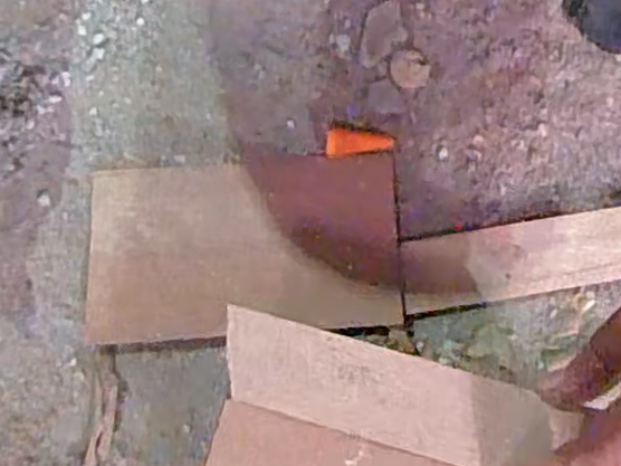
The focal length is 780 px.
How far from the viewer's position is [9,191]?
1.347 feet

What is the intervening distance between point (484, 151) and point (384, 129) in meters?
0.053

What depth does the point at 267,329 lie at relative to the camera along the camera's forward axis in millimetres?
308

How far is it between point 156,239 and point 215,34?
115 mm

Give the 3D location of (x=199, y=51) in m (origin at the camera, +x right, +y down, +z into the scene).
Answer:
(-0.059, -0.097, 0.417)

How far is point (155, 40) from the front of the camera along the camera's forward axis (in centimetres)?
42.1

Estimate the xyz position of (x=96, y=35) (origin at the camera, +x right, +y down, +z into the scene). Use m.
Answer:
(-0.115, -0.107, 0.423)

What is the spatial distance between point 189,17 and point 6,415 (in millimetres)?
223

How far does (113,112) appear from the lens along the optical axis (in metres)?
0.414

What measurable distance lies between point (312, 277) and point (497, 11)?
173 millimetres

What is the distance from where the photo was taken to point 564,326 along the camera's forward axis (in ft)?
1.250

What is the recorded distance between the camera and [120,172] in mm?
406

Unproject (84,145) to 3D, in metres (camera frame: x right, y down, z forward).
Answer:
(-0.118, -0.046, 0.412)

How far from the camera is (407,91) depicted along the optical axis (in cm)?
40.2

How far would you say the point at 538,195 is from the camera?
392 mm

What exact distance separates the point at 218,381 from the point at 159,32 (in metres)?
0.187

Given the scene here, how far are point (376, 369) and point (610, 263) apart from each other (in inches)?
5.79

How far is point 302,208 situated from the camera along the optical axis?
0.395 m
